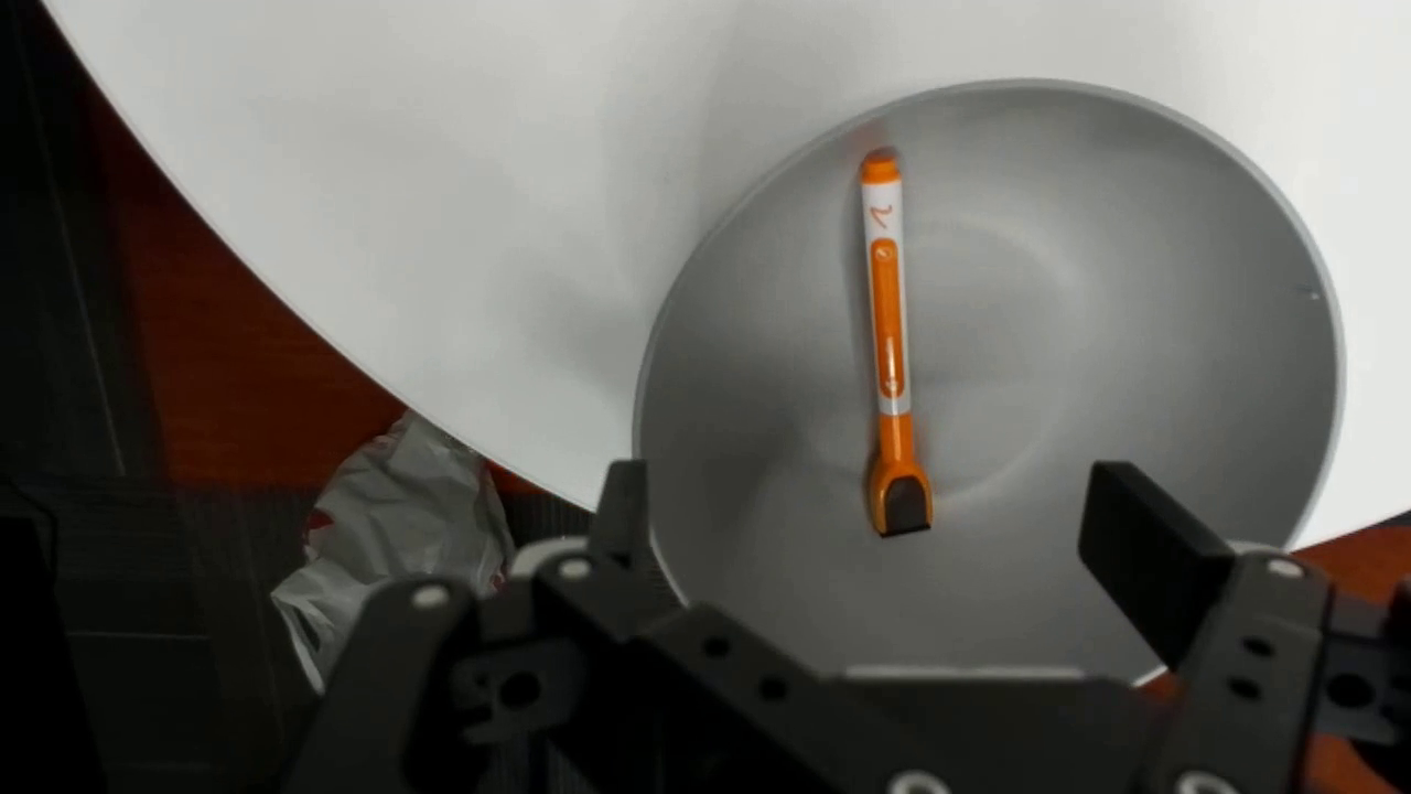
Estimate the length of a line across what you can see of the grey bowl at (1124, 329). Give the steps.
Physical span ≈ 17.8 cm
Edges: (643, 371), (1338, 384)
Span in the image = √((1338 - 643)² + (384 - 371)²) = 695 px
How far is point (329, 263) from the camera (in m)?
0.245
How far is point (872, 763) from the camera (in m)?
0.072
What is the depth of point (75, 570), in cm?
115.4
